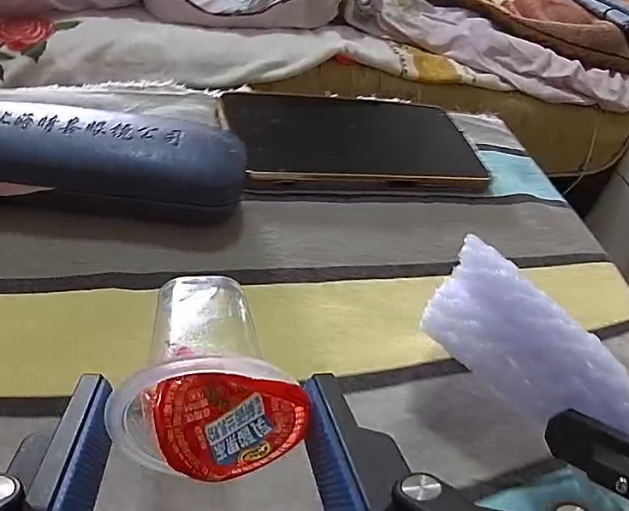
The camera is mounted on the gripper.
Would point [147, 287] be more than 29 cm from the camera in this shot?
no
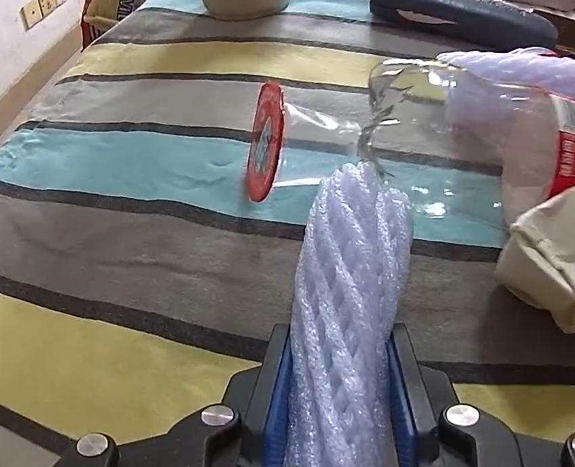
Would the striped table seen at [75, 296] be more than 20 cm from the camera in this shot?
no
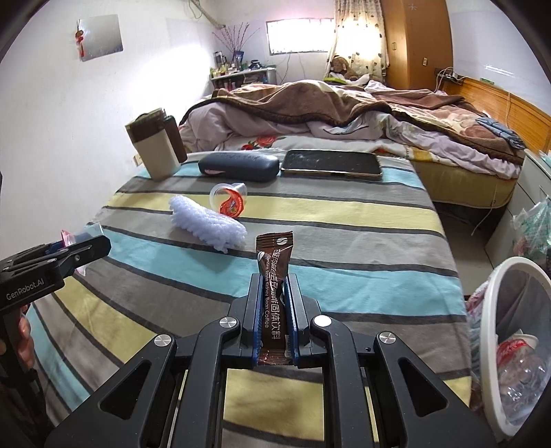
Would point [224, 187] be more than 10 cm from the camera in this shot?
yes
